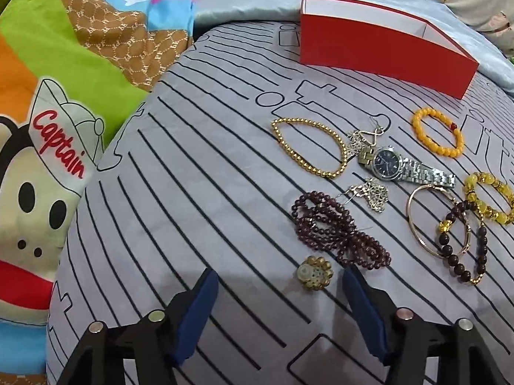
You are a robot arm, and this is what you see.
(1) Would the centre of the photo get closer to the blue dial if the blue dial were nudged slightly leftward? Return JSON.
Solution: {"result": "yes"}
(2) To get the blue dial more centred, should the arm rotate the camera a bit left? Return JSON.
Solution: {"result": "no"}
(3) To move the red box located at (345, 33) off the picture by the shortest route, should it be slid left or right? Return JSON.
Solution: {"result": "right"}
